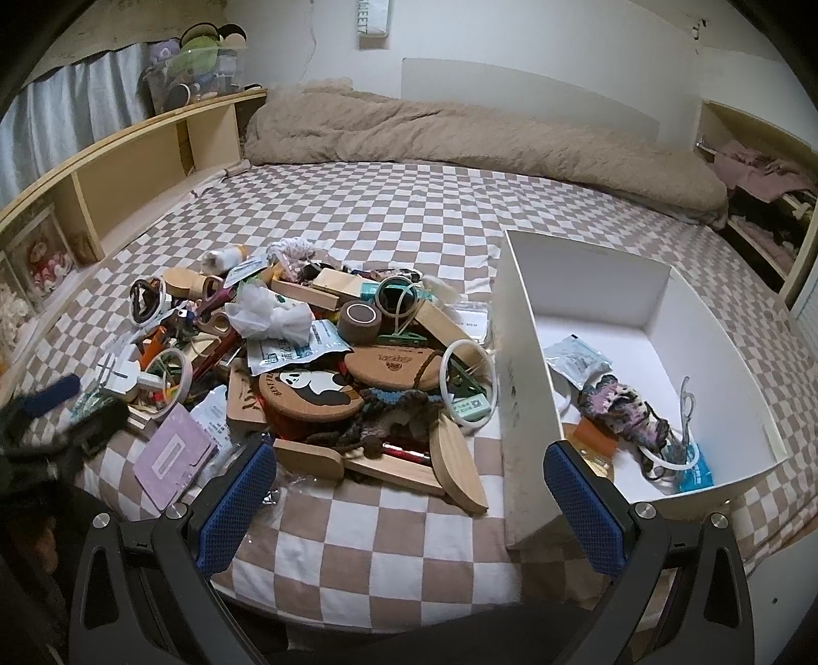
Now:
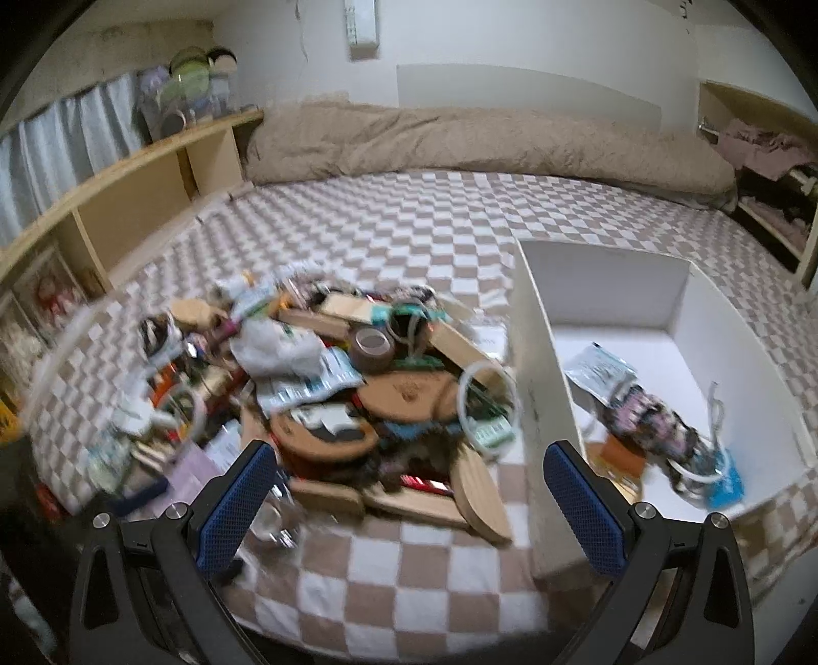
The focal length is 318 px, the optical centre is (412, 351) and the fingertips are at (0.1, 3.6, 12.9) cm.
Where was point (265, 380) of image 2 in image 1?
[256, 343]
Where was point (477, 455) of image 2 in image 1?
[456, 426]
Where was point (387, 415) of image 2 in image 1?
[372, 381]
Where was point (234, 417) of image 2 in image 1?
[222, 381]
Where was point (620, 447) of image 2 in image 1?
[593, 430]
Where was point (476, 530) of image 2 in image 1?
[452, 498]
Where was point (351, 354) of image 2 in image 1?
[340, 325]
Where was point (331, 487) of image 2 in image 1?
[313, 449]
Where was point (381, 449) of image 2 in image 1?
[364, 413]
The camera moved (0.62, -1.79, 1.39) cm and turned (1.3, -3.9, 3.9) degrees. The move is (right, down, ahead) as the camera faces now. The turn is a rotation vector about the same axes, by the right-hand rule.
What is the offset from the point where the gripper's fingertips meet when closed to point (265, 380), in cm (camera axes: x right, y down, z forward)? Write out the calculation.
Match in image 1: (256, 343)
Lens distortion: too large to triangulate
Depth by eye ≈ 27.0 cm
Right of the camera ≈ -13.5 cm
Down from the camera ≈ 2.6 cm
From the fingertips = (right, down, depth) - fingertips = (-13.5, 2.6, 27.0) - (0.1, 3.6, 12.9) = (-13.6, -1.0, 14.1) cm
Between the fingers? no
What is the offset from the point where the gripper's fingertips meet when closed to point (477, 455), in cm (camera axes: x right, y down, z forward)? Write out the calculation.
Match in image 1: (456, 426)
Lens distortion: too large to triangulate
Depth by eye ≈ 24.1 cm
Right of the camera ≈ 5.2 cm
Down from the camera ≈ 8.3 cm
From the fingertips = (right, down, depth) - fingertips = (5.2, 8.3, 24.1) - (0.1, 3.6, 12.9) = (5.1, 4.7, 11.2) cm
Between the fingers? no
